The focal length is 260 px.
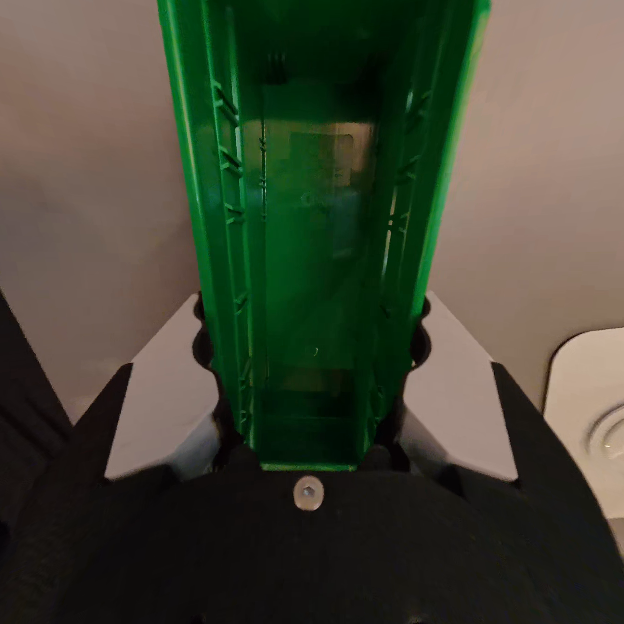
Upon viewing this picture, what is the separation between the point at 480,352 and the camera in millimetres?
88

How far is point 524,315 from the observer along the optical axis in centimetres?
21.7

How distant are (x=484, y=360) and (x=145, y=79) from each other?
249mm

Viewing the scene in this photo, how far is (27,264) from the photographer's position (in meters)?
0.209

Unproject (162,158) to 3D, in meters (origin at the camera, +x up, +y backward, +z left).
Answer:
(0.108, -0.184, 0.106)

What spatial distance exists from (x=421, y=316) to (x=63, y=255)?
0.869ft

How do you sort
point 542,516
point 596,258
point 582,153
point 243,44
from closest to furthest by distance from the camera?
point 542,516 < point 243,44 < point 582,153 < point 596,258

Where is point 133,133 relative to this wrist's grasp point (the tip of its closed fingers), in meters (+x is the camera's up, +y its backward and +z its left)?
(0.108, -0.027, 0.123)

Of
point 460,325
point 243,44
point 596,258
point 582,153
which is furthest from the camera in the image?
point 596,258

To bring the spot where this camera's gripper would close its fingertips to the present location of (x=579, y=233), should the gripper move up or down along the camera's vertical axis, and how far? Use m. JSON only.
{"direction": "up", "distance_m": 0.044}

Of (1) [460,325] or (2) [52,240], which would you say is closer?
(1) [460,325]

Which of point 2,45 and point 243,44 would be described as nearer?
point 243,44

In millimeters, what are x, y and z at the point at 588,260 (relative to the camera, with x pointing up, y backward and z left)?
(40, -203, -214)

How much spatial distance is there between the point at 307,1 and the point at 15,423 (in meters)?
0.420

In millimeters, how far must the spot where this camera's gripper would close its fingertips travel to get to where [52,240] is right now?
212

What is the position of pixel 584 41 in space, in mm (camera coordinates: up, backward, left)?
(167, -161, -168)

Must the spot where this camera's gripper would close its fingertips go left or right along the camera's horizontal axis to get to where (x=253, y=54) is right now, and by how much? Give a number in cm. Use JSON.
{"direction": "left", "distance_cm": 2.9}

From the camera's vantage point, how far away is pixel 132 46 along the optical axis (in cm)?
16.4

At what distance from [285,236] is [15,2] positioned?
0.692 feet

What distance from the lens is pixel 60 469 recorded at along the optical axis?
5.6cm

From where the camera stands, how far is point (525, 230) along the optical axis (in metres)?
0.197

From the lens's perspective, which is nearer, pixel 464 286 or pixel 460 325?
pixel 460 325

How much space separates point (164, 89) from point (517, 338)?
1.065ft

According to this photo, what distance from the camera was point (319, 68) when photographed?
0.461 feet

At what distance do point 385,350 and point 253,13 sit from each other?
0.535ft

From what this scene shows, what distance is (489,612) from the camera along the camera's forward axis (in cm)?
3.7

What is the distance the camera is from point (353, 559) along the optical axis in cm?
4.2
